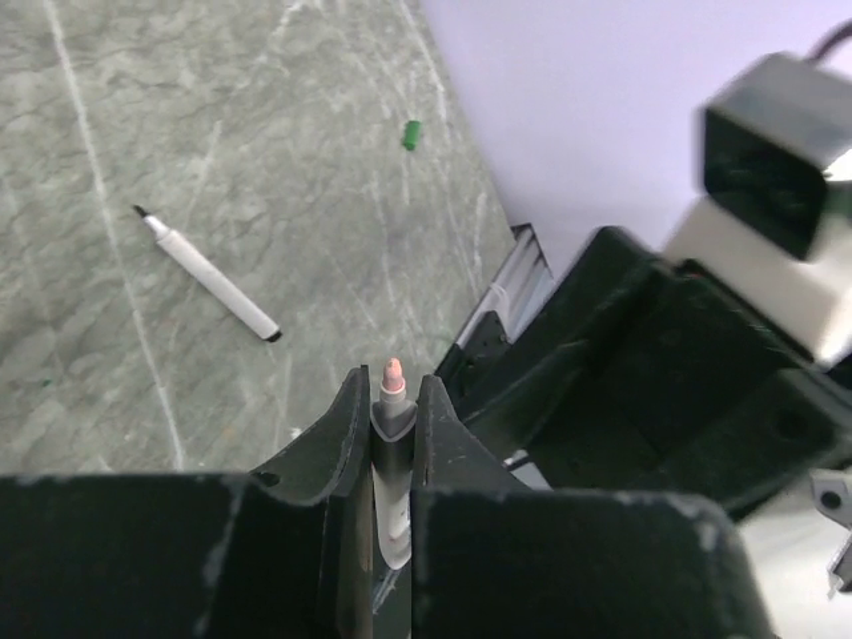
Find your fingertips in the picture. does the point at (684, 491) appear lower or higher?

lower

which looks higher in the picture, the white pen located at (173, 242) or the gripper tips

the white pen located at (173, 242)

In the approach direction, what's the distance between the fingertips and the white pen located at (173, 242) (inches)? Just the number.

5.3

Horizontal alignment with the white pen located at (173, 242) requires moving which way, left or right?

left

